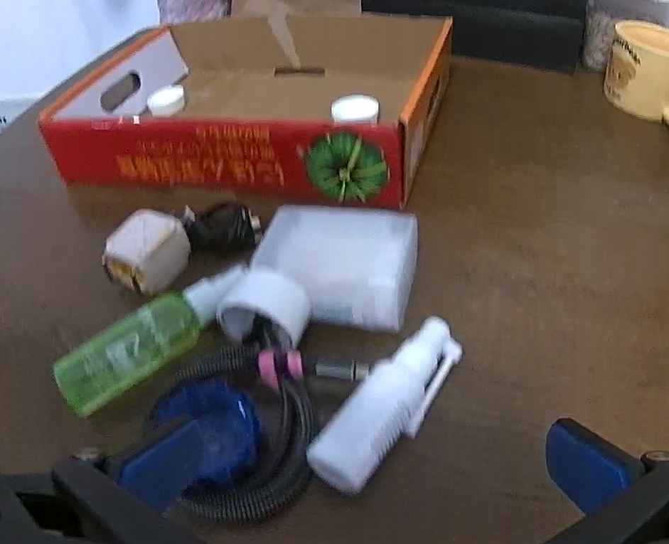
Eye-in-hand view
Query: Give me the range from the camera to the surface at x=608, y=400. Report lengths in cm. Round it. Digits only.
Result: 24
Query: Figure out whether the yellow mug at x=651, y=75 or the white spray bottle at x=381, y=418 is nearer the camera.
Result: white spray bottle
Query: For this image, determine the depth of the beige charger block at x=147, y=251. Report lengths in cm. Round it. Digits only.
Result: 32
